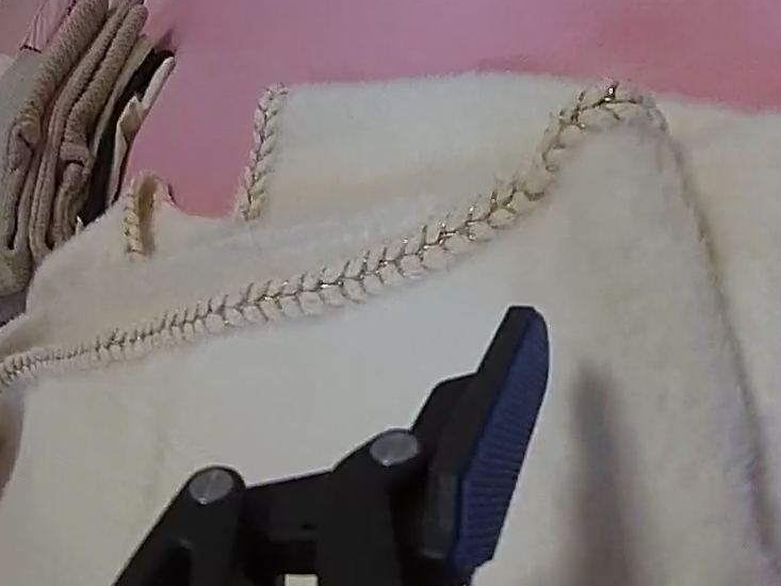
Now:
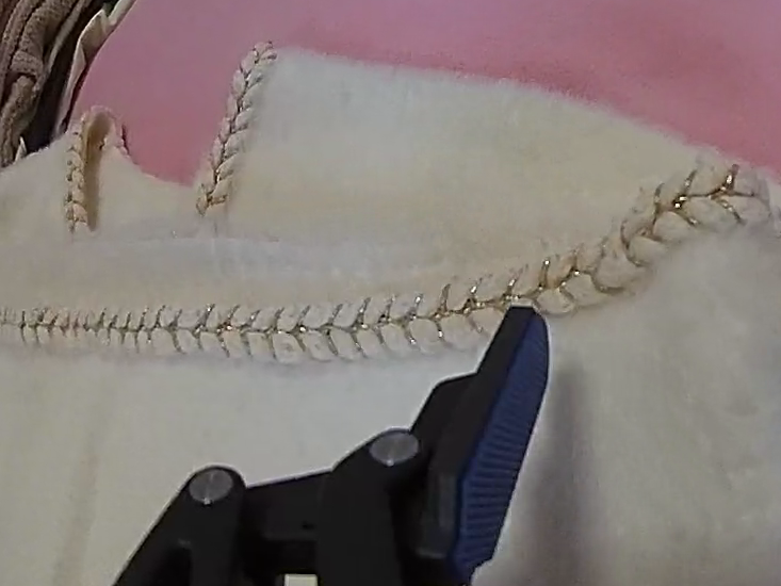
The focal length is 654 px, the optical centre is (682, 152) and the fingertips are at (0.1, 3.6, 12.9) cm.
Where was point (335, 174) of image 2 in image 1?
[345, 171]
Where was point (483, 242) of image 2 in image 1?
[452, 188]
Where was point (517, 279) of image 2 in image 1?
[474, 207]
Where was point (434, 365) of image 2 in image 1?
[420, 293]
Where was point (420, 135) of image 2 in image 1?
[409, 127]
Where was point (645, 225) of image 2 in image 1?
[554, 139]
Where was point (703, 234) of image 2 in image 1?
[592, 134]
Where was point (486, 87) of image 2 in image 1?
[456, 80]
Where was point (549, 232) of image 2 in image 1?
[499, 168]
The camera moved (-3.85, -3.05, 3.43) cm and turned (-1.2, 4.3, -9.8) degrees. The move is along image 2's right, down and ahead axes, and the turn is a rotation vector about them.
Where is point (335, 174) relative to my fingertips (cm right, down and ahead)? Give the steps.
Match in image 1: (345, 171)
Lens distortion: too large to triangulate
Depth by eye ≈ 19.7 cm
Right of the camera ≈ -11.6 cm
Down from the camera ≈ 0.7 cm
From the fingertips = (right, down, depth) - fingertips = (-11.6, 0.7, 19.7) - (0.1, 3.6, 12.9) = (-11.7, -2.9, 6.8) cm
Between the fingers? no
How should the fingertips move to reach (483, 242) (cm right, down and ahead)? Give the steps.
Match in image 1: (452, 188)
Lens distortion: small
Corrected for the turn = (452, 188) rotated by (1.2, -4.3, 9.8) degrees = (394, 130)
Parallax in y = 130 - 242 = -112 px
Pixels from centre = 130 - 152 = -22 px
Depth = (focal length · move down - pixels from centre · move ahead) / parallax = (654 · (-3.05) - (-22) · 3.43) / (-112) = (-1994.7 - (-75.46)) / (-112) = -1919.24 / (-112) = 17.1 cm
Right of the camera ≈ -5.4 cm
Down from the camera ≈ 2.5 cm
From the fingertips = (right, down, depth) - fingertips = (-5.4, 2.5, 17.1) - (0.1, 3.6, 12.9) = (-5.5, -1.1, 4.2) cm
Between the fingers? no
